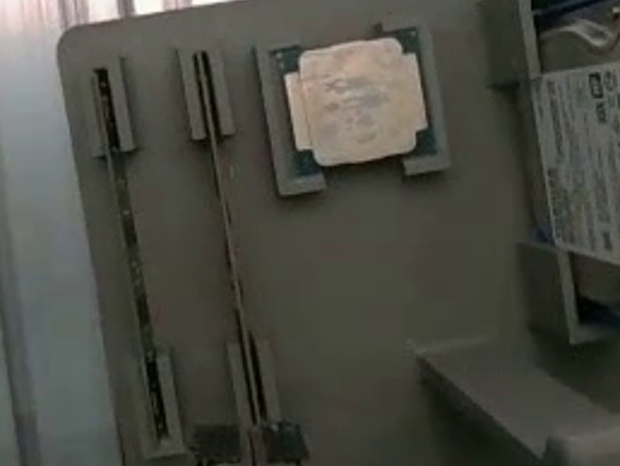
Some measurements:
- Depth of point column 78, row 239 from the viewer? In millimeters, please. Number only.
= 354
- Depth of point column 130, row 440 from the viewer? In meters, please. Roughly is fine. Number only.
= 0.36
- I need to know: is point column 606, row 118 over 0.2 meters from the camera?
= yes
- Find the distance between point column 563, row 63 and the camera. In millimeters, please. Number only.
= 315
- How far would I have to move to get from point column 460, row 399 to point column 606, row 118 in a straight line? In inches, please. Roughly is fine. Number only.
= 4
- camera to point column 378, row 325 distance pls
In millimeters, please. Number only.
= 367
